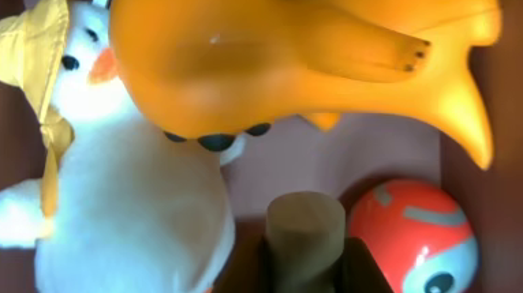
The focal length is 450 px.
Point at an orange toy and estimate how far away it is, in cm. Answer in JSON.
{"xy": [242, 56], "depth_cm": 14.0}
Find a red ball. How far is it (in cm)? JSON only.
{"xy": [408, 221], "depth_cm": 18.4}
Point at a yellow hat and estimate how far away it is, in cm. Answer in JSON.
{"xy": [29, 36], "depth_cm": 15.5}
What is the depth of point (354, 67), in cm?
13.4
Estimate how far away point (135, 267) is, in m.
0.149
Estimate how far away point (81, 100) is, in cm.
16.0
